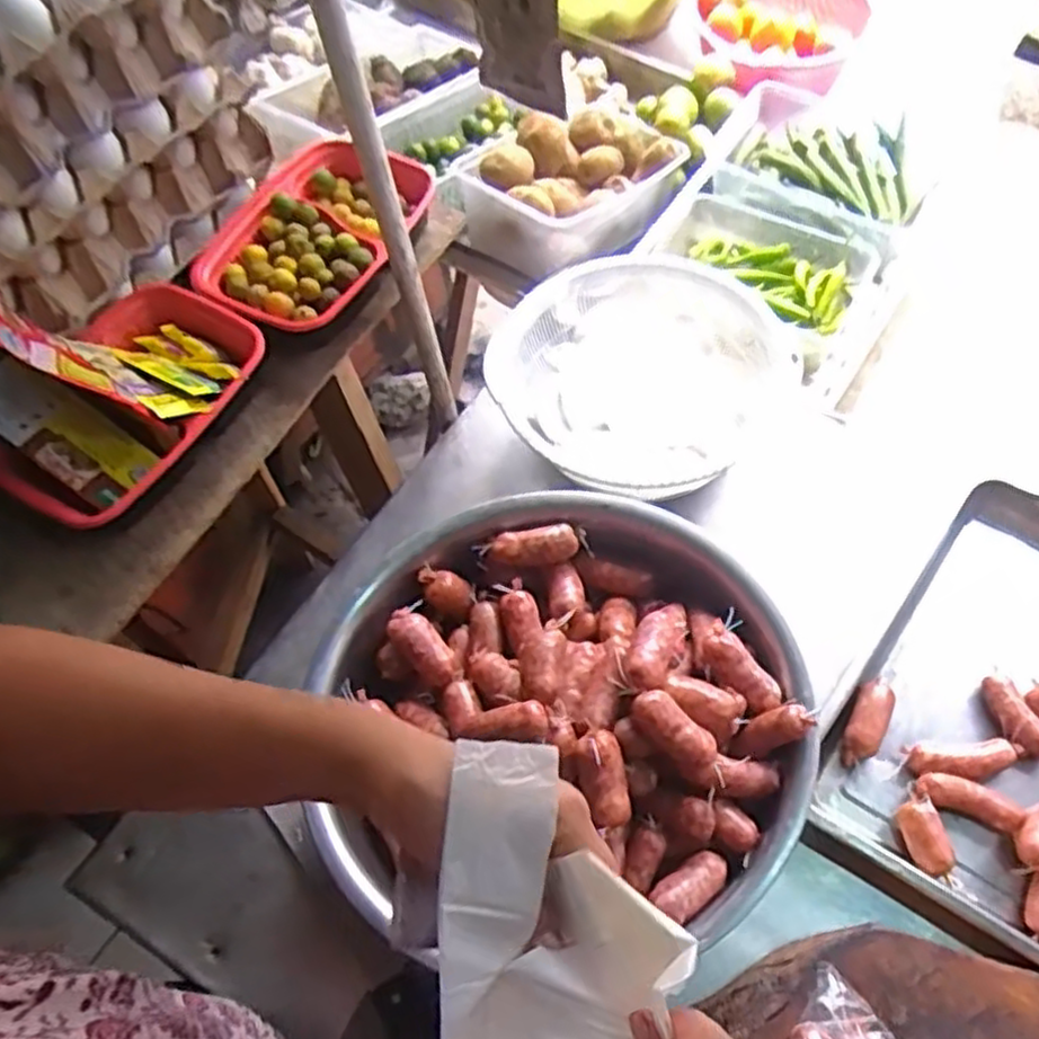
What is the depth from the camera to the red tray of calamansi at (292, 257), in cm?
71.2
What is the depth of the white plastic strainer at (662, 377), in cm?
78.7
